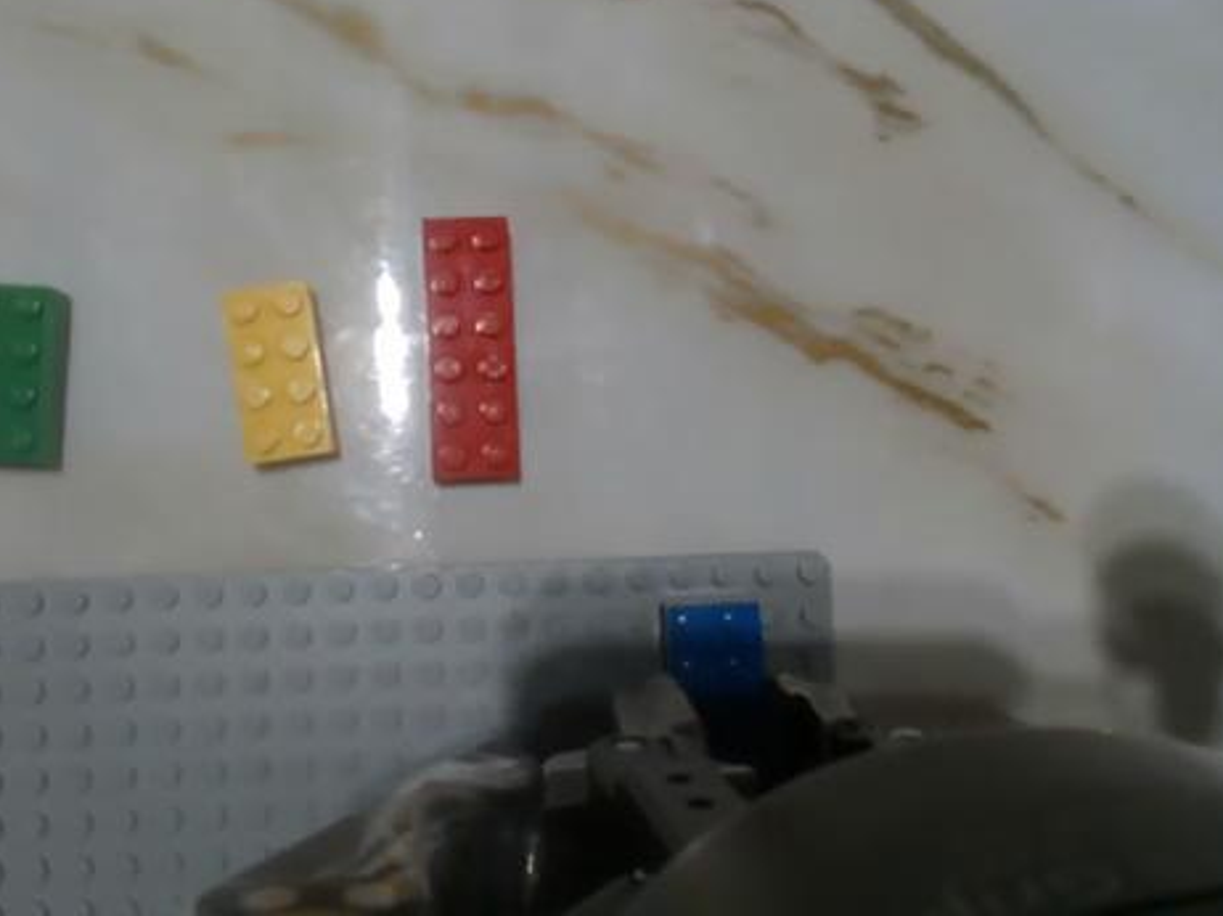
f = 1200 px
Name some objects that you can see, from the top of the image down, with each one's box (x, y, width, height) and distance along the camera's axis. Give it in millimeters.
red lego brick: [424, 217, 97, 267], 223 mm
yellow lego brick: [222, 281, 114, 185], 219 mm

